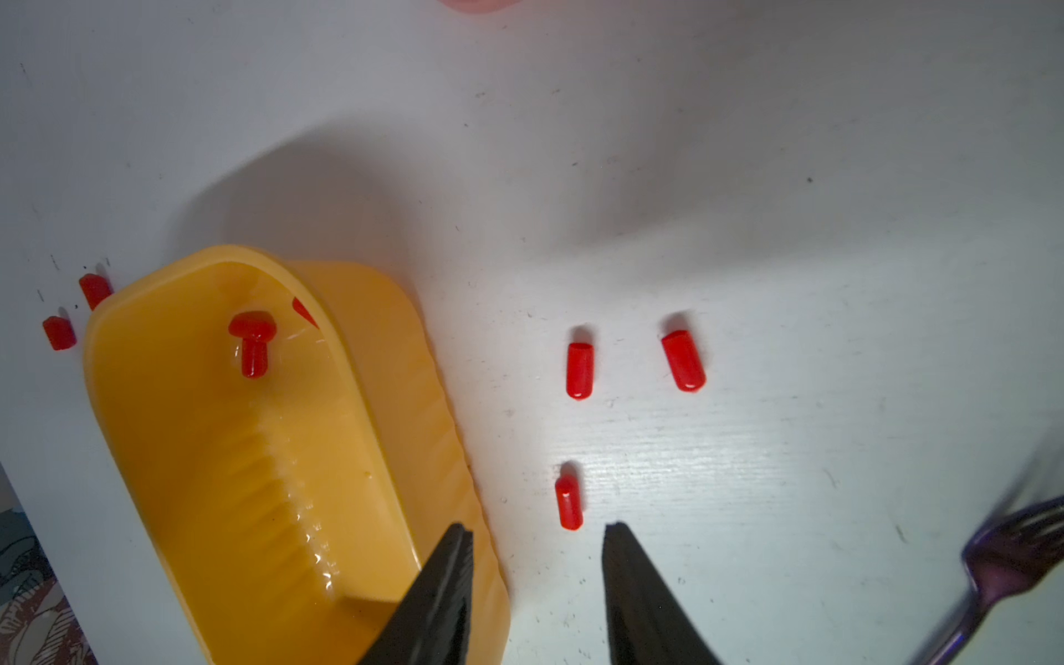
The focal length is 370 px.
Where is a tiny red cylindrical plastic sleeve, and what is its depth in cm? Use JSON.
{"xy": [681, 352], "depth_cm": 15.2}
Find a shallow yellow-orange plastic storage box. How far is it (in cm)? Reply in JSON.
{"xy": [297, 476], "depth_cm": 24.0}
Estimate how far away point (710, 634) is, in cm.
18.2
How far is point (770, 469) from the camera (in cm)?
15.8
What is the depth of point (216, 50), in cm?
19.5
